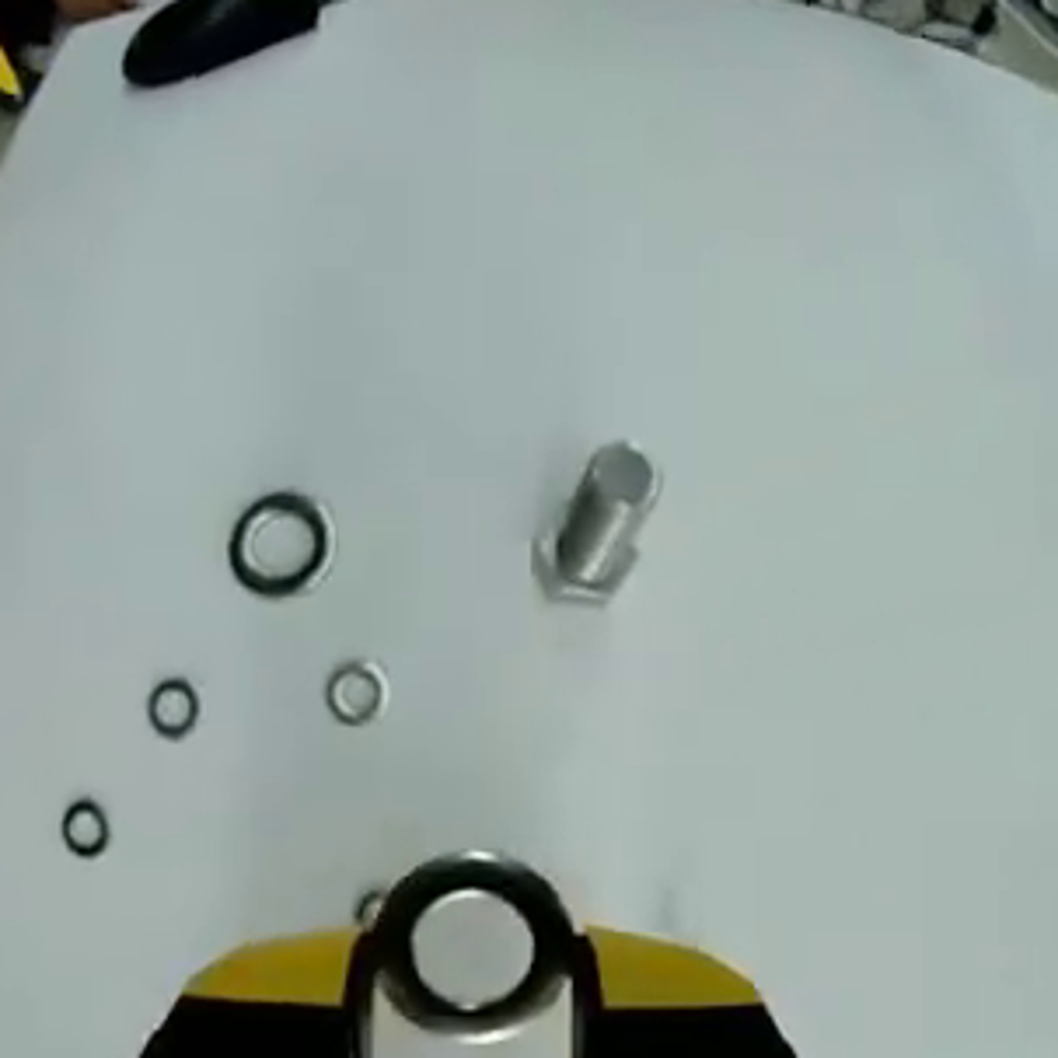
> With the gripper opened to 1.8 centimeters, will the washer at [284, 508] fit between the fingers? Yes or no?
No
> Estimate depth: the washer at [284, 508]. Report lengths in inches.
9.5 inches
